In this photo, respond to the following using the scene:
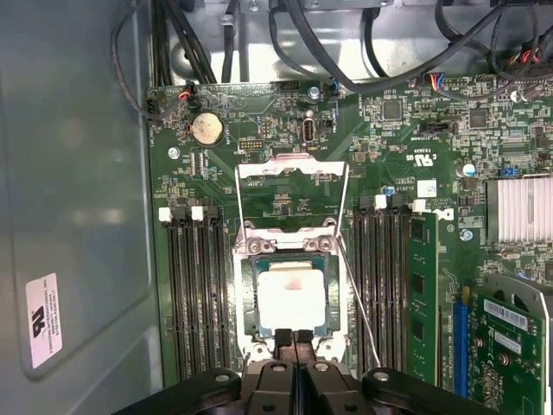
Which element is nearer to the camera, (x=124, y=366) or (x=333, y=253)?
(x=124, y=366)

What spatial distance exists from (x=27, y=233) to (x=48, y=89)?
2.18 inches

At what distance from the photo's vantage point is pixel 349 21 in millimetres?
237

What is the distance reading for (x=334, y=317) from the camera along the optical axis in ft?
0.764

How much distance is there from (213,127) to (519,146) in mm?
205

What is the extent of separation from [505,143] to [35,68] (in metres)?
0.265

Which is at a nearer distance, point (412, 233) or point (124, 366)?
point (124, 366)

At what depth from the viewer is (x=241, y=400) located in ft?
0.327

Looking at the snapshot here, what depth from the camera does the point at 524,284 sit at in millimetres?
178

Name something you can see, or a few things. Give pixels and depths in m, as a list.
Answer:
- thin lever (359, 303): 0.230 m
- socket (244, 285): 0.231 m
- chip (292, 299): 0.225 m

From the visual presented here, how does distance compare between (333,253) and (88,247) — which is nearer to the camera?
(88,247)

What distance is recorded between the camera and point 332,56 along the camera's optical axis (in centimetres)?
23.8

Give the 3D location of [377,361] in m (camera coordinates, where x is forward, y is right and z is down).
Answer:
(0.234, 0.070, 0.103)

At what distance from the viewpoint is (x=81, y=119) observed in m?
0.152

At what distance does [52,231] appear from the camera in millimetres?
129

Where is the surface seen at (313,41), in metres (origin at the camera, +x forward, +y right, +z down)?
(0.172, 0.019, -0.085)

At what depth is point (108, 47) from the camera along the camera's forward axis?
181 millimetres

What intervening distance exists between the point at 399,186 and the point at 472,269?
77 mm
